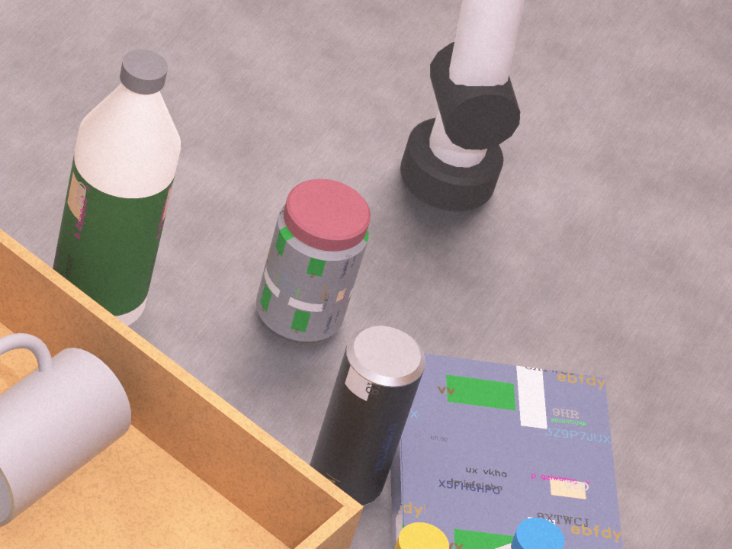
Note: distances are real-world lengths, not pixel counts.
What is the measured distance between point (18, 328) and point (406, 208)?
34.0 cm

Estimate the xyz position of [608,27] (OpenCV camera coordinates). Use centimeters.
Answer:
(20.5, -20.8, 223.2)

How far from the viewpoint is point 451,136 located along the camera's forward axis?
6.489 ft

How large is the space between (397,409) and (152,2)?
1.755 feet

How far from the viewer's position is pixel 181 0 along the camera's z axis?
2.138 m

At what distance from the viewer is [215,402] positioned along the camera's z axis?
1.745 m

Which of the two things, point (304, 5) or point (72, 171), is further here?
point (304, 5)

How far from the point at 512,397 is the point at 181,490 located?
9.89 inches

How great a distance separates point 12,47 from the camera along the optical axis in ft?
6.744

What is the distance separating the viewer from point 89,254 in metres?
1.818

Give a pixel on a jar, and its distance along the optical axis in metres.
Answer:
(313,260), 1.838 metres

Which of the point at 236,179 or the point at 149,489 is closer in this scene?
the point at 149,489

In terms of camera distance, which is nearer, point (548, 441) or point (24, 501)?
point (24, 501)

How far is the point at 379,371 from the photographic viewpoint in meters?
1.715

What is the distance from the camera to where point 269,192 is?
200.5cm

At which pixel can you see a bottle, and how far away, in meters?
[120,190], 1.771 meters

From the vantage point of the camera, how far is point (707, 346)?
1991 millimetres

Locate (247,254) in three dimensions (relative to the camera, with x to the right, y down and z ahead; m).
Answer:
(-0.088, -0.015, 1.954)

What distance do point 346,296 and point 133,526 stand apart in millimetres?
244
